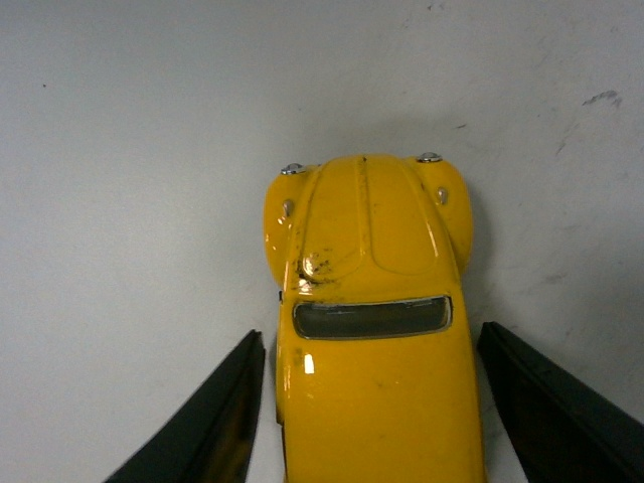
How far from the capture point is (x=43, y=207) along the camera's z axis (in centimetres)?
11.7

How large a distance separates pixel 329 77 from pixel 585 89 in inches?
2.68

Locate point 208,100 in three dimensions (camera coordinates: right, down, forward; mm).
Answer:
(-33, -43, 116)

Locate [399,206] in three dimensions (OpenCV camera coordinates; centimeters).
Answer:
(1.7, -0.9, 8.8)

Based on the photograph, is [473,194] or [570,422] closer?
[570,422]

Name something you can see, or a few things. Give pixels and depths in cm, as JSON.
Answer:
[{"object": "small dark scuff", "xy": [317, 266], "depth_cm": 8.5}]

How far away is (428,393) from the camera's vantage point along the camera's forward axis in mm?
78

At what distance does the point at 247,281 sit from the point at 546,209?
0.263 ft

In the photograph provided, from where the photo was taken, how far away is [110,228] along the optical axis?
0.376ft

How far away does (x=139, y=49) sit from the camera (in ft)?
0.396

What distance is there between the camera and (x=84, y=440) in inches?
4.34

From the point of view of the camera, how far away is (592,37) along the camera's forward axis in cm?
10.5

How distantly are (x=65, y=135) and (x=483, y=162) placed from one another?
12.1 centimetres

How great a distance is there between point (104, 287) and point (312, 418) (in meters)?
0.073

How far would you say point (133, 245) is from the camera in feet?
0.373

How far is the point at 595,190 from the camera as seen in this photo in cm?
10.2

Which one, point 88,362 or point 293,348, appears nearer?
point 293,348
